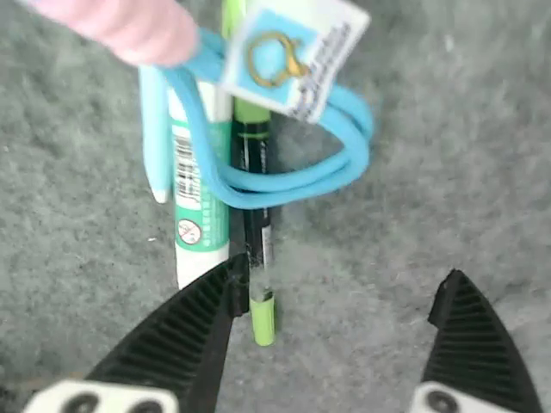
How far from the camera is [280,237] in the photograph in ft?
0.532

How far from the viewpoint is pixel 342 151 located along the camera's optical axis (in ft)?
0.468

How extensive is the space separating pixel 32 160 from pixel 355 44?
12.8 cm

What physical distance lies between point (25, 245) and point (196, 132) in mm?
102

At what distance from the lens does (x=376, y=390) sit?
196 mm

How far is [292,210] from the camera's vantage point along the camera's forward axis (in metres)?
0.157

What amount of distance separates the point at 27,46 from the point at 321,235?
12.8 cm

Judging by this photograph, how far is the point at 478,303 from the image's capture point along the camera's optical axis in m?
0.106

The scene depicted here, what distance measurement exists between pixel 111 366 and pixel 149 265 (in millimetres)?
90

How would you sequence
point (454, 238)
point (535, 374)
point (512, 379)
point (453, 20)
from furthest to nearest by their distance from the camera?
1. point (535, 374)
2. point (454, 238)
3. point (453, 20)
4. point (512, 379)

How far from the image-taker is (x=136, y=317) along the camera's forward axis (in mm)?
179

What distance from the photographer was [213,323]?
10.1 cm

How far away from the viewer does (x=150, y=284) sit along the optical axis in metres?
0.172

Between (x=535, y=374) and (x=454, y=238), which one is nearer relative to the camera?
(x=454, y=238)

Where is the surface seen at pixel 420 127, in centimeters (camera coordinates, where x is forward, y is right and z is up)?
(14.4, 5.1, 2.9)

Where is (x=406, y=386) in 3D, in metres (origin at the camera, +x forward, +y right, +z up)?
(0.195, 0.062, -0.090)

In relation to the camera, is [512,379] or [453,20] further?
[453,20]
